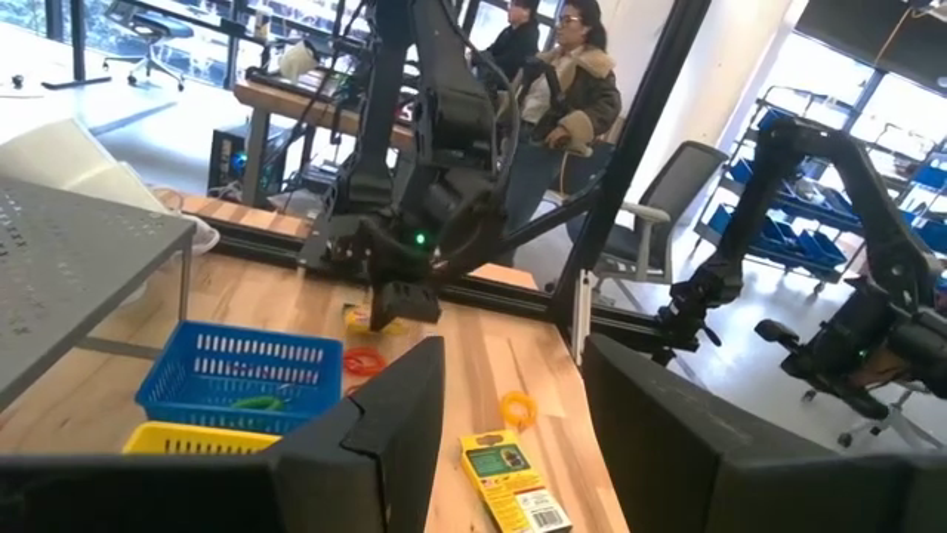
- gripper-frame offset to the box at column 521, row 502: Right by 1 in, then down by 12 in, then forward by 10 in
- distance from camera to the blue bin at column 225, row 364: 18 in
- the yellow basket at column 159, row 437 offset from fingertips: Left by 9 in, then down by 7 in, then forward by 7 in
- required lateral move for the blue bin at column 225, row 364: Left
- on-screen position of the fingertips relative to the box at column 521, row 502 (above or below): Above
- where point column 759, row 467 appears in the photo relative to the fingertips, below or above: Below
